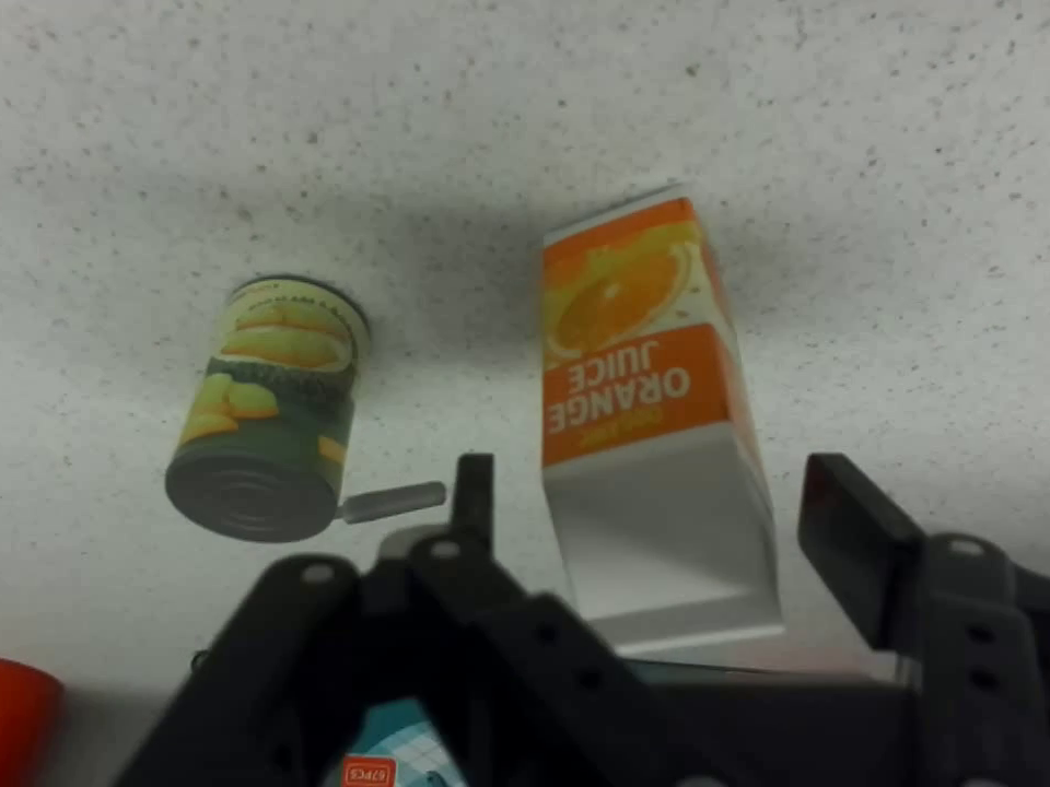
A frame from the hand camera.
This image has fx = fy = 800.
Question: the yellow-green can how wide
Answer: 0.039 m

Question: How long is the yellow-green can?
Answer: 0.073 m

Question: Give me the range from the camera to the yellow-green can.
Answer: 0.197 m

